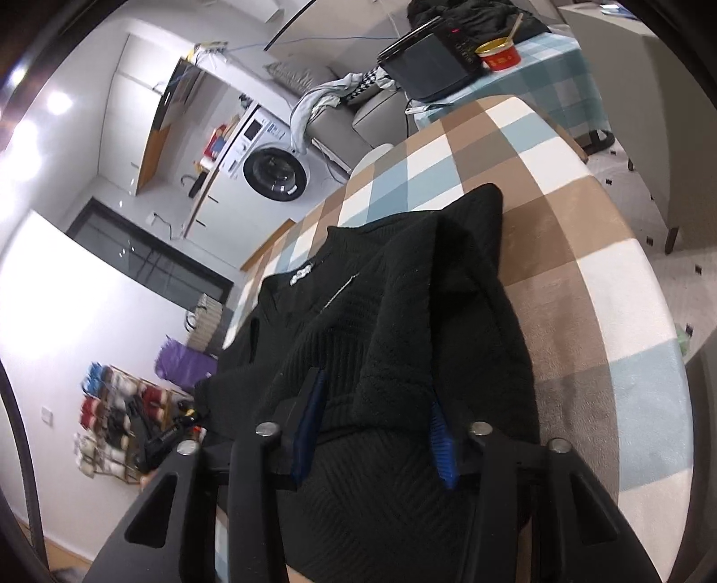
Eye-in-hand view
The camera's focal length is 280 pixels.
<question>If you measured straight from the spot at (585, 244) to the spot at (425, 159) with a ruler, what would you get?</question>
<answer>Around 0.255 metres</answer>
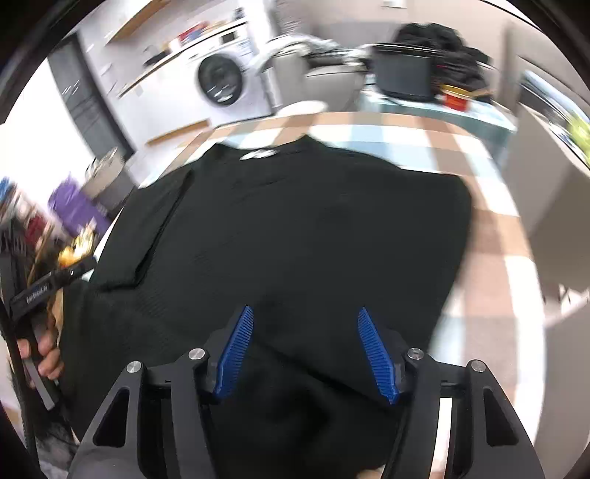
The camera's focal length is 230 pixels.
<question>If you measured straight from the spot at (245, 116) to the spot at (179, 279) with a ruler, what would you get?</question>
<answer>Around 2.027 metres</answer>
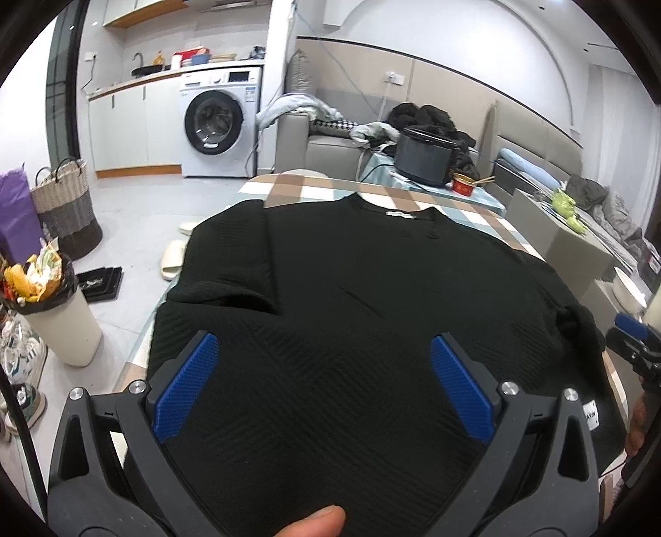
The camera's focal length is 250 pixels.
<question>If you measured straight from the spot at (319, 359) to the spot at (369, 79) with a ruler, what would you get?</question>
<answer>Around 2.629 metres</answer>
